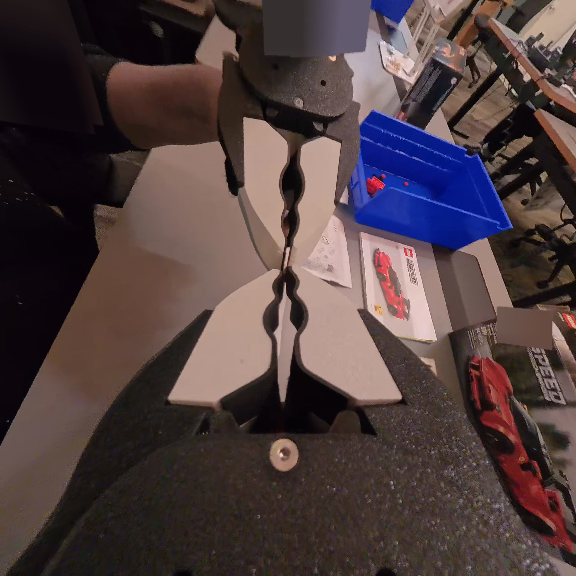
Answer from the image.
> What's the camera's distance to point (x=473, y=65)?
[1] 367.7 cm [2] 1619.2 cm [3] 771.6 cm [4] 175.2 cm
1
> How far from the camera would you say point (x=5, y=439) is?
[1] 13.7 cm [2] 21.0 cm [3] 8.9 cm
2
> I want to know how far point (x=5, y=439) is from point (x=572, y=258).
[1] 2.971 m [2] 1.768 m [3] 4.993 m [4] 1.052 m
1
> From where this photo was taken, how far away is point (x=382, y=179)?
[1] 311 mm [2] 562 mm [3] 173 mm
2
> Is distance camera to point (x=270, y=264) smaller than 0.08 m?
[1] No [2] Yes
1
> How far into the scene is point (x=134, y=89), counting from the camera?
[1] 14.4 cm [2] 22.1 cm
2
